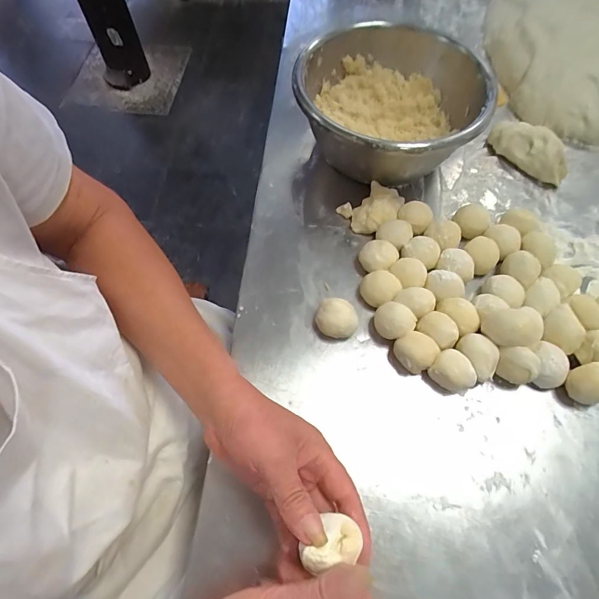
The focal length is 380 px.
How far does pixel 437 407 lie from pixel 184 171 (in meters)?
1.821

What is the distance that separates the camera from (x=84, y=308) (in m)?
0.275

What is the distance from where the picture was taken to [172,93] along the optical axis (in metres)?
1.913

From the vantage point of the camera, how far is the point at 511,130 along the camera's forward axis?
1.694ft

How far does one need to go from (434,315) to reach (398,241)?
0.100 metres

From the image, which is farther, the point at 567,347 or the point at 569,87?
the point at 569,87

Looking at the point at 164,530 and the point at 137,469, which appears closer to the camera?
the point at 137,469

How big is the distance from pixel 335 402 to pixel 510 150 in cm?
41.2

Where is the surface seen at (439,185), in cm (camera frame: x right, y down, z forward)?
(19.3, -15.8, 52.0)

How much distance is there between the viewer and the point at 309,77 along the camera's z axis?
1.794ft

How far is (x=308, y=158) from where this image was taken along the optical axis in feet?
1.853

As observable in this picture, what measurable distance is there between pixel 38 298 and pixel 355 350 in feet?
0.968

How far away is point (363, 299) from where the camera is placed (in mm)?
441

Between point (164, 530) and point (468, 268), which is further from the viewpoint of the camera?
point (468, 268)

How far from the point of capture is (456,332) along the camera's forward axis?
382 millimetres

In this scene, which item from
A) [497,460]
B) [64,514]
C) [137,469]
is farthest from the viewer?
[497,460]

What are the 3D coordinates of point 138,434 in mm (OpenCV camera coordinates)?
(-131, 110, 307)

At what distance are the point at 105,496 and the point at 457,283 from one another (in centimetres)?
38.5

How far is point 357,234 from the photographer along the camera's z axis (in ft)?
1.605

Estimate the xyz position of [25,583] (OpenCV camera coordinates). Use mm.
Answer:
(-169, 175, 231)

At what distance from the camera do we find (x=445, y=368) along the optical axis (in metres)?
0.369

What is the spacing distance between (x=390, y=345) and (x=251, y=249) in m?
0.210

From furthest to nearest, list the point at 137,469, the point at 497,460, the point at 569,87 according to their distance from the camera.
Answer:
the point at 569,87 > the point at 497,460 > the point at 137,469
